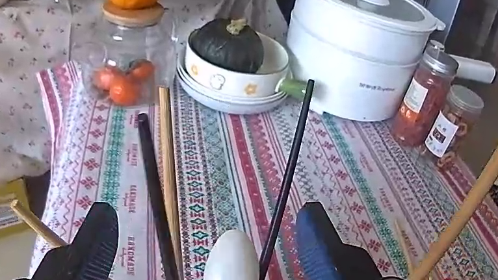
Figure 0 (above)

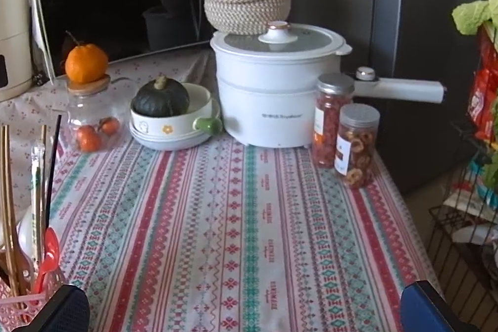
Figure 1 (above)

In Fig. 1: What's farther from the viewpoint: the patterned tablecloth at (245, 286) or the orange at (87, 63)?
orange
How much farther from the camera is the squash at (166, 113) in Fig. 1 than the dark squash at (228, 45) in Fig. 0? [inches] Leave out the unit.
3.5
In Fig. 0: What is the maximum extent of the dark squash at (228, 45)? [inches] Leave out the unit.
4.3
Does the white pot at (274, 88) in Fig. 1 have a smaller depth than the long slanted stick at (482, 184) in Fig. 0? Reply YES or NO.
NO
